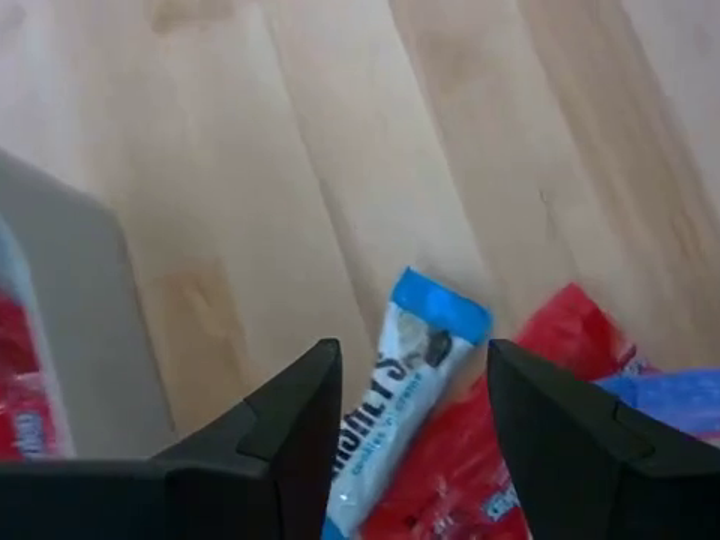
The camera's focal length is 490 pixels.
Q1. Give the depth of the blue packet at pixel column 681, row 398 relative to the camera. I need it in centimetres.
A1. 13.4 centimetres from the camera.

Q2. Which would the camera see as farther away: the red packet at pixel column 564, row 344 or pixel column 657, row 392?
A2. The red packet at pixel column 564, row 344 is the more distant one.

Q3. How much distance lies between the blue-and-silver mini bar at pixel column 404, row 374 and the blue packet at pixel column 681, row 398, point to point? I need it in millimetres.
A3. Best guess: 80 millimetres.

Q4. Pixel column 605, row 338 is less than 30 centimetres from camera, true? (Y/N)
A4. Y

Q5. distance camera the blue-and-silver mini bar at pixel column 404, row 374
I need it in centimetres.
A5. I'd estimate 15.3 centimetres.

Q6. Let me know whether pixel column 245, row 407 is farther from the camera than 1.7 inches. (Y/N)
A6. Y

